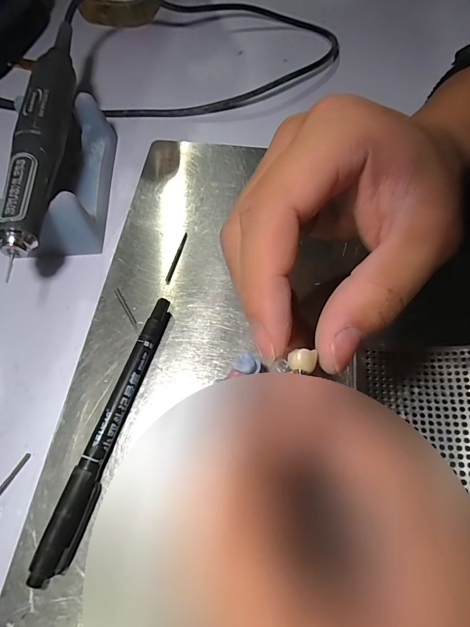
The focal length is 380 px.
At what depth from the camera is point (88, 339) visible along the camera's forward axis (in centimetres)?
22.1

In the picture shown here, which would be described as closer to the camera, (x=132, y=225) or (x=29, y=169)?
(x=29, y=169)

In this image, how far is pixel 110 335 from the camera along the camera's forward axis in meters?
0.220

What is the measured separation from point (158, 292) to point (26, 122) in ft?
0.408

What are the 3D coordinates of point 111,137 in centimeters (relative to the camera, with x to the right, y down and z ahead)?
(-9.2, -13.1, 27.8)

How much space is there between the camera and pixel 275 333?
118mm

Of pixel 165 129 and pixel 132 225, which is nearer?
pixel 132 225

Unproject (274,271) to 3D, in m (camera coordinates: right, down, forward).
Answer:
(0.012, -0.013, 0.116)

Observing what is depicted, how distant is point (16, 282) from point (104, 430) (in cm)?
11.8

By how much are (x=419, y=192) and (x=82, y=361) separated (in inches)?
7.32

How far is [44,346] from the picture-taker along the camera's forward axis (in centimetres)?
22.0

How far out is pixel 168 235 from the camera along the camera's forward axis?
248 mm

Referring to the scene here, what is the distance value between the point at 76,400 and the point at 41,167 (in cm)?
13.1

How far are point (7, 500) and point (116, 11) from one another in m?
0.413

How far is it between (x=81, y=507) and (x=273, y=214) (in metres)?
0.155

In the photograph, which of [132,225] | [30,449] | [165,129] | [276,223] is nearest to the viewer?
[276,223]

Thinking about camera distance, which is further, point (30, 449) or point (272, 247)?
point (30, 449)

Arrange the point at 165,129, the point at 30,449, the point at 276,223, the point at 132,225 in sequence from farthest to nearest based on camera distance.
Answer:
the point at 165,129 > the point at 132,225 > the point at 30,449 > the point at 276,223

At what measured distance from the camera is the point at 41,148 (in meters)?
0.214

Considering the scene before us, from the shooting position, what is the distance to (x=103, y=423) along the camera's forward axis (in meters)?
0.188

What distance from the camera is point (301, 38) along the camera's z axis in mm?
350

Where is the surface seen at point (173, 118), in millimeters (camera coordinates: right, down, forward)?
(-48, -155, 295)

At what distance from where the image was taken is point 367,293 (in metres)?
0.124
